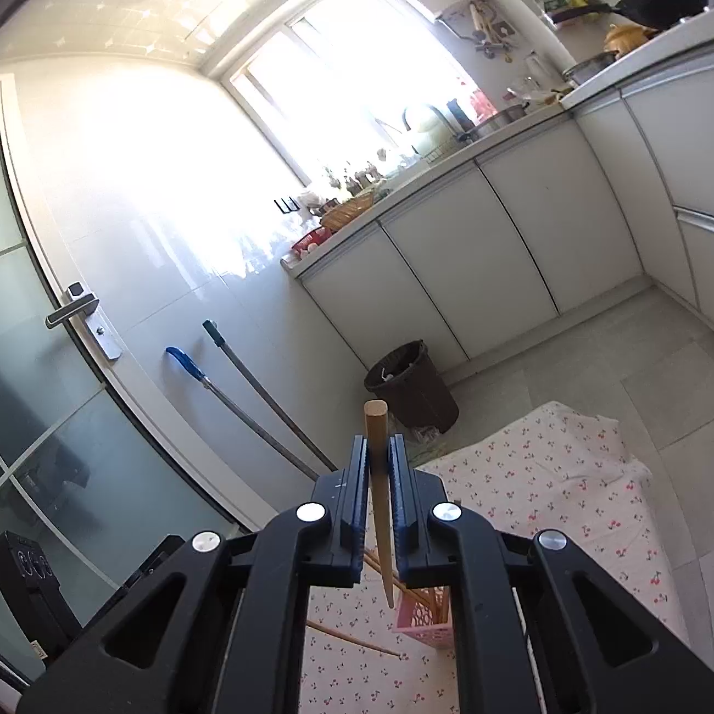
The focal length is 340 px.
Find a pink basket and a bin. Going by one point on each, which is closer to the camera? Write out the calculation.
Pink basket: pixel (424, 617), depth ≈ 34.6 cm
Bin: pixel (410, 392), depth ≈ 110.8 cm
Comparison: 34.6 < 110.8
Closer to the camera: pink basket
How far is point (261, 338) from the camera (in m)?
1.01
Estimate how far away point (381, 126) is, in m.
1.46
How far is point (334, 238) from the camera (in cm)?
116.2
